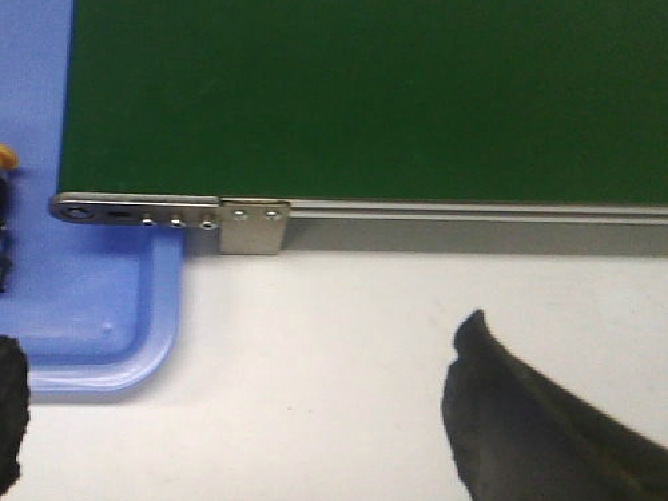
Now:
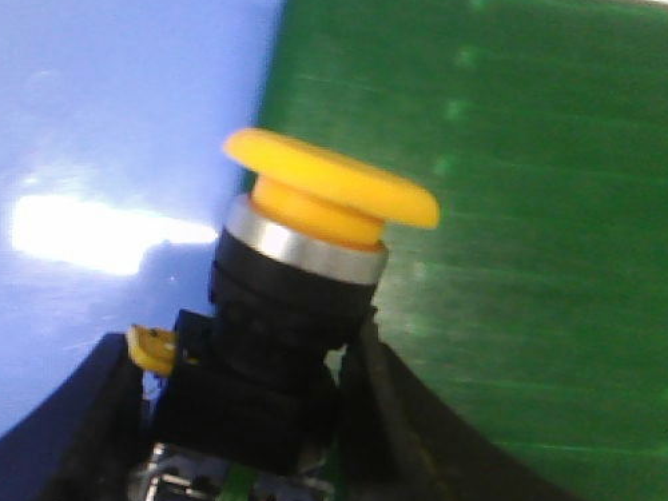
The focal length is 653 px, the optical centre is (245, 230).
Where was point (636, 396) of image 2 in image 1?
[292, 116]
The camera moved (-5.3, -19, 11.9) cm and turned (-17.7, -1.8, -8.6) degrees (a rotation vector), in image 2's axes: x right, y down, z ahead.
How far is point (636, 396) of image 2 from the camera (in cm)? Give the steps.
Same point in image 1: (292, 116)
Lens distortion: small
Corrected for the turn = (292, 116) rotated by (17.7, 1.8, 8.6) degrees = (354, -100)
Shift in y = -100 - 396 = -496 px
Pixels from centre = -100 - 230 = -330 px
Depth = (focal length * move down - pixels from centre * move ahead) / shift = (653 * (-19) - (-330) * 11.9) / (-496) = (-12407 - (-3927)) / (-496) = -8480 / (-496) = 17.1 cm
